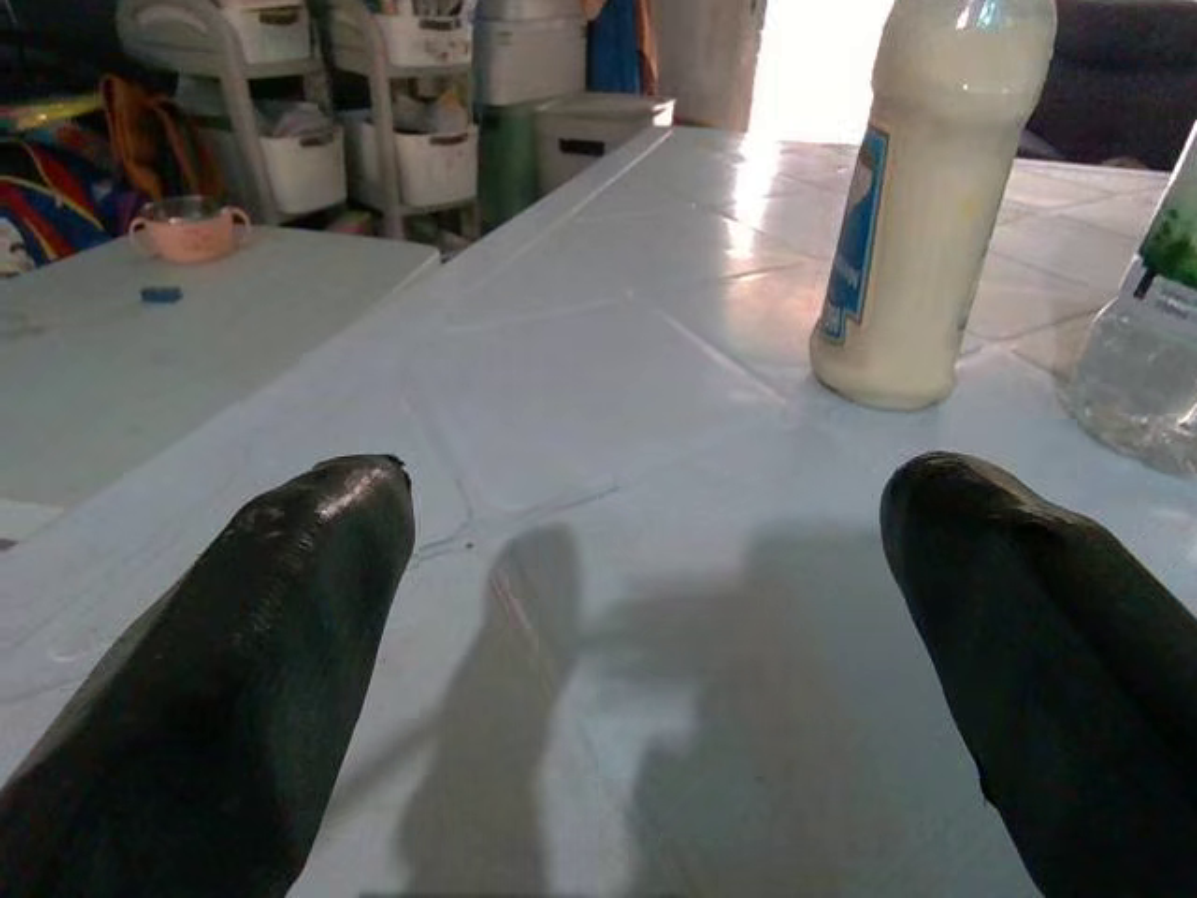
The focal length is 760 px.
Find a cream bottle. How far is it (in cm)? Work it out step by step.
Pixel: (926, 204)
Opposite edges: (851, 178), (996, 211)
Apparent span = √((996 - 851)² + (211 - 178)²) = 149 px
Real span ≈ 4.4 cm
Depth = focal length · real span / apparent span = 760 · 4.4 / 149 = 22.4 cm
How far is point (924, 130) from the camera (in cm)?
21.1
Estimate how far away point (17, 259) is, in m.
1.147
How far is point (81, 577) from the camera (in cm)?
17.5
